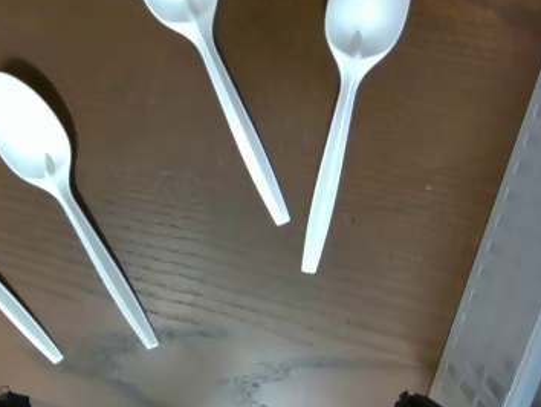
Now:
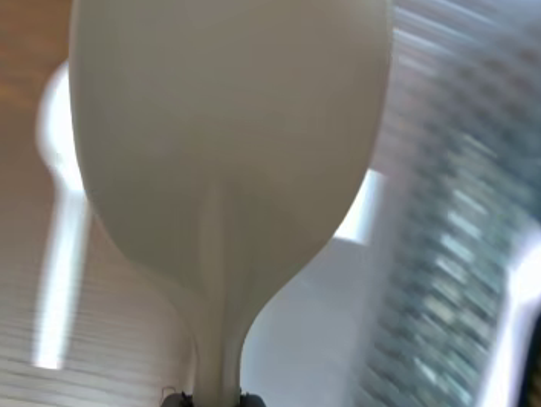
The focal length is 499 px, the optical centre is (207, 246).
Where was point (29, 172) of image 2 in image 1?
[298, 65]
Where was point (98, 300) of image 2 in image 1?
[363, 204]
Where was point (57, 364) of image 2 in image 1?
[316, 270]
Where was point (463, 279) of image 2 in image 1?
out of view
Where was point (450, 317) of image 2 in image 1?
out of view
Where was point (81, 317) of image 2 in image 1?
[344, 221]
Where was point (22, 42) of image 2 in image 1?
out of view
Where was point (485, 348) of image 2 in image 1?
out of view
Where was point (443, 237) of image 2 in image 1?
out of view
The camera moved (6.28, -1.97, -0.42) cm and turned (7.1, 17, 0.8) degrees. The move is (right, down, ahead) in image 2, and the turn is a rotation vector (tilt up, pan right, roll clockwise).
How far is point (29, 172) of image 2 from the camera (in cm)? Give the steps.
Match in image 1: (298, 65)
Lens distortion: small
Without the rotation = (298, 65) rotated by (-7.1, -17, -0.8) degrees = (146, 134)
Parallax in x = 146 − 29 = 117 px
Pixels from centre = 146 − 207 = -61 px
Depth = (focal length × move right − pixels from centre × move ahead) / parallax = (499 × 6.28 − (-61) × (-0.42)) / 117 = (3133.72 − 25.62) / 117 = 3108.1 / 117 = 26.6 cm
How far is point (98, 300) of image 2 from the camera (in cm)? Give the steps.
Match in image 1: (363, 204)
Lens distortion: small
Without the rotation = (363, 204) rotated by (-7.1, -17, -0.8) degrees = (210, 266)
Parallax in x = 210 − 98 = 112 px
Pixels from centre = 210 − 207 = 3 px
Depth = (focal length × move right − pixels from centre × move ahead) / parallax = (499 × 6.28 − 3 × (-0.42)) / 112 = (3133.72 − (-1.26)) / 112 = 3134.98 / 112 = 28.0 cm
